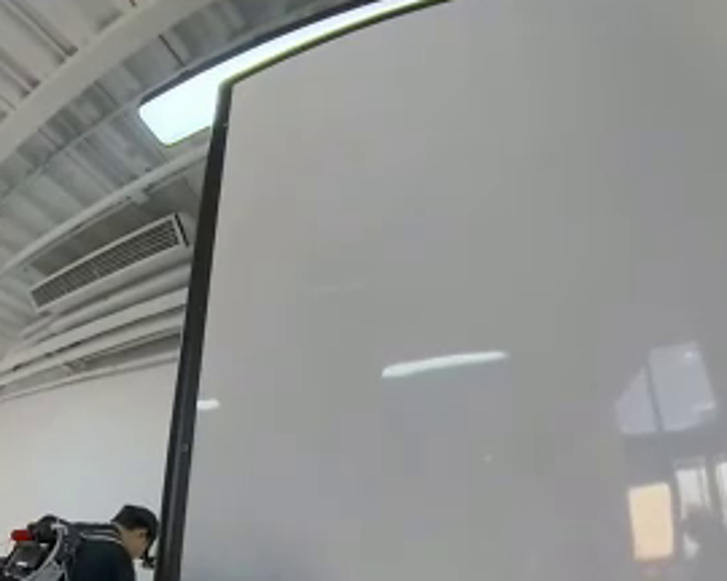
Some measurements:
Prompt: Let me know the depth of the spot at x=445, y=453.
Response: 19.5 cm

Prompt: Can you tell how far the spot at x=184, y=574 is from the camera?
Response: 17.7 cm

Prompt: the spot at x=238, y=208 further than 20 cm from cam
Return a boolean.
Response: true

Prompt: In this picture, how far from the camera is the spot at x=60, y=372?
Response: 281.8 cm

